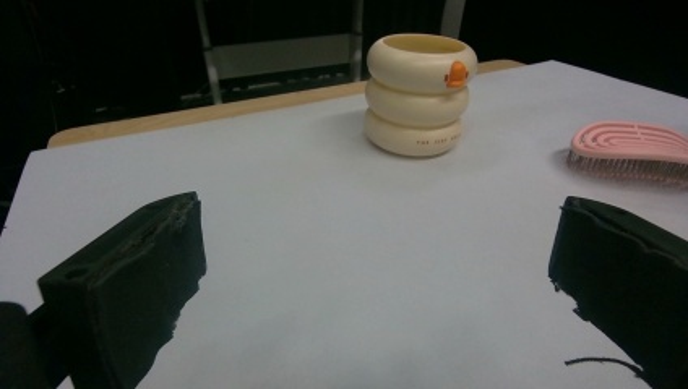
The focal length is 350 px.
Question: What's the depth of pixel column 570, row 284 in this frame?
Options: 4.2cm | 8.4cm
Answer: 8.4cm

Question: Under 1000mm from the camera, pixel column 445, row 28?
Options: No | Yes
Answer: No

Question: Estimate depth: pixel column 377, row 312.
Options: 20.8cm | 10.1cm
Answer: 20.8cm

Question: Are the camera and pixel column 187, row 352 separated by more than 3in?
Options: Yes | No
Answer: Yes

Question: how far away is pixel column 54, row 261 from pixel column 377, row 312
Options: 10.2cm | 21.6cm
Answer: 21.6cm

